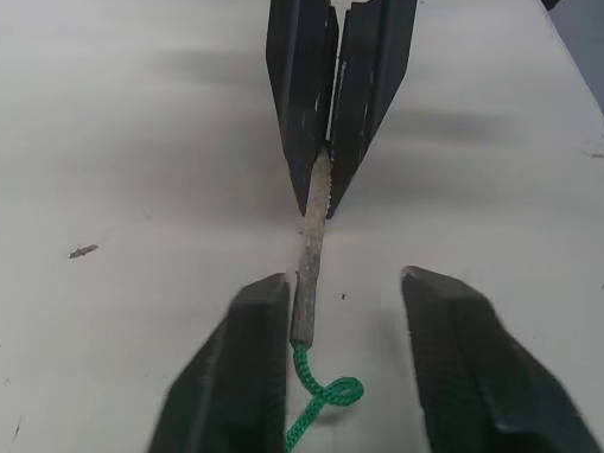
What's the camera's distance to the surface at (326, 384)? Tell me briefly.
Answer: 0.11 m or so.
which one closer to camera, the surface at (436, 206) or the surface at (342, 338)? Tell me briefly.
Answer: The surface at (342, 338) is closer.
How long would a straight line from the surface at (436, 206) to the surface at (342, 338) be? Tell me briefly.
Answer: Best guess: 0.05 m.
